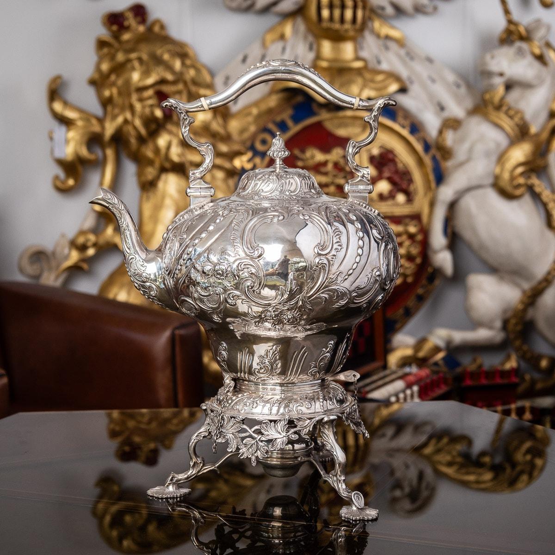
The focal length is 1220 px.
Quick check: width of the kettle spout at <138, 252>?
Approx. 1.3 in.
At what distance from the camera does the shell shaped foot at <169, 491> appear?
Approx. 43.5 in.
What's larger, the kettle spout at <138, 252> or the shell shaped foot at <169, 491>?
The kettle spout.
